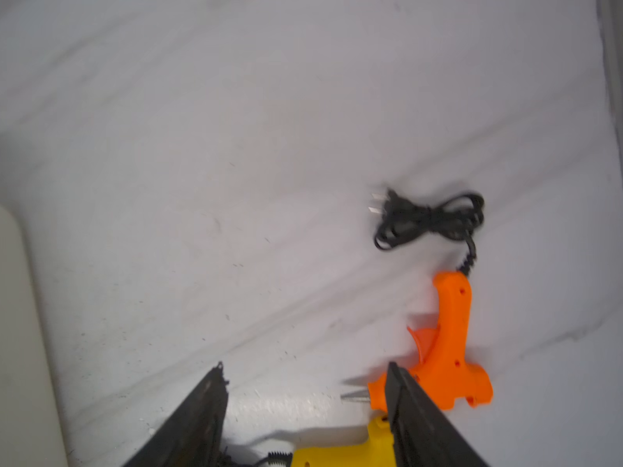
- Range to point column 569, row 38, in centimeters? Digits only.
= 26.0
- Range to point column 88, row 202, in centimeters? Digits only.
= 27.0
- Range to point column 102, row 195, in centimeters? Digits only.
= 27.0
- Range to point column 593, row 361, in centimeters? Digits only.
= 23.6
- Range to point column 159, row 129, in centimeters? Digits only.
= 27.3
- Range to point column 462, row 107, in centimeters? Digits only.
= 25.9
